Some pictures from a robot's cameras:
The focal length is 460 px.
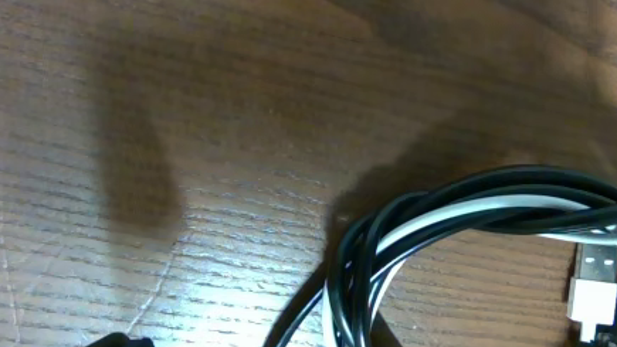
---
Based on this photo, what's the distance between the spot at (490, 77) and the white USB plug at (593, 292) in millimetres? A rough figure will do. 76
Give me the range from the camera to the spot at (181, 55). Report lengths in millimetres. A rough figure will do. 120
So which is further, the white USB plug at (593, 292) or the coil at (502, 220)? white USB plug
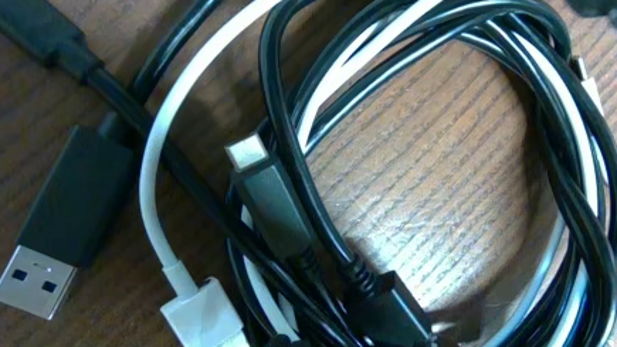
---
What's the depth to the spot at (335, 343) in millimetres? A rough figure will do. 107
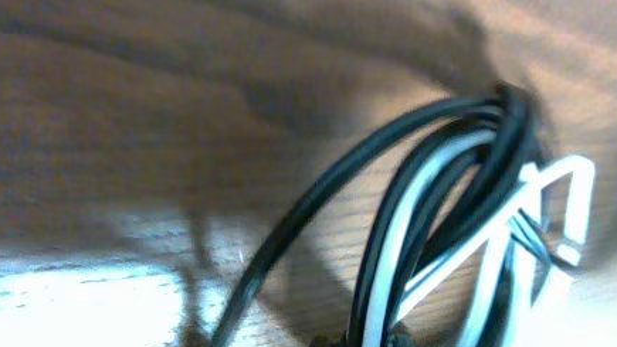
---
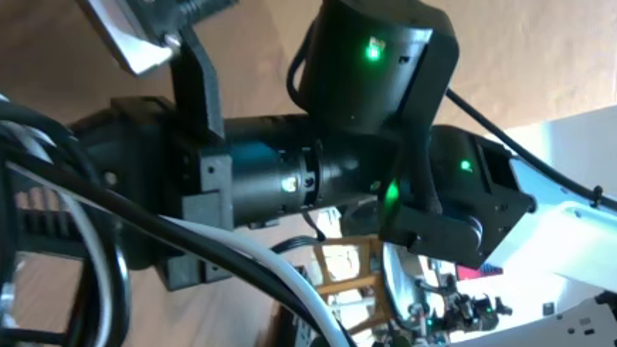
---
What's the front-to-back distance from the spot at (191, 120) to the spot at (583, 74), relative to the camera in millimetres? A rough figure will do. 591
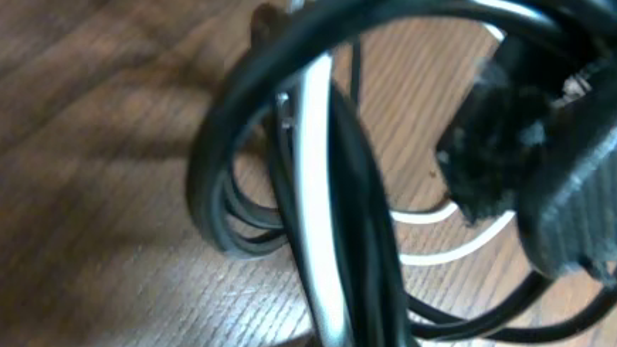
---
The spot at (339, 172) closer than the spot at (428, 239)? yes
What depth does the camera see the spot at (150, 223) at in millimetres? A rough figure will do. 146
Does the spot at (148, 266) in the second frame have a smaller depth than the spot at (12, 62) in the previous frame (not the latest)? yes
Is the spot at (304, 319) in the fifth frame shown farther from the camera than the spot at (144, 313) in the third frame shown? yes
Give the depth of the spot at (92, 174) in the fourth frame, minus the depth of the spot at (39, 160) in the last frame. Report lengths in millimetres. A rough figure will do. 45
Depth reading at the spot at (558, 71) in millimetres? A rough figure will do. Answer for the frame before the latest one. 798
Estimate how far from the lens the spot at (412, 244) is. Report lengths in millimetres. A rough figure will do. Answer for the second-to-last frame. 241
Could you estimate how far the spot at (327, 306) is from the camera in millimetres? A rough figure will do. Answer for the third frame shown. 134
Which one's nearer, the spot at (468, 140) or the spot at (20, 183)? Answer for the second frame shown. spot at (20, 183)
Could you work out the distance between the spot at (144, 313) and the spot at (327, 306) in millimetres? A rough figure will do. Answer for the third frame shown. 50
